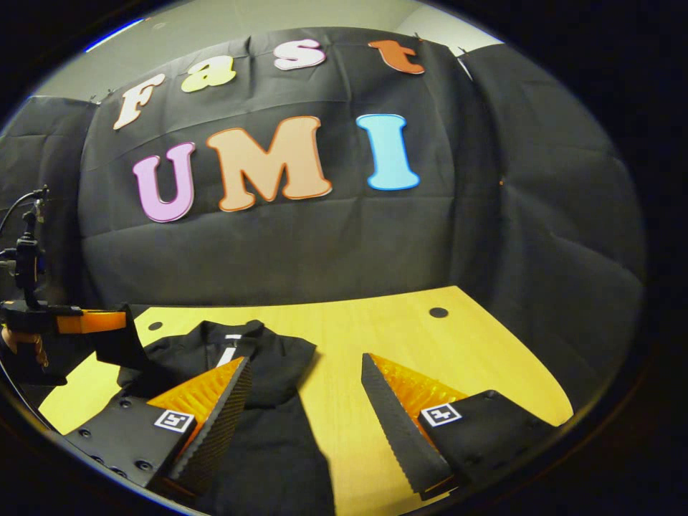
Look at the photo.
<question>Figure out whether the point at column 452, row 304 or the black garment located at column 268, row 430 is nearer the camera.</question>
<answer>The black garment located at column 268, row 430</answer>
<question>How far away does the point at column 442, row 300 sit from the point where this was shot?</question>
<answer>68.3 cm</answer>
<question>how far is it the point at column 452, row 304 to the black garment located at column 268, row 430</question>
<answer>60.8 cm</answer>
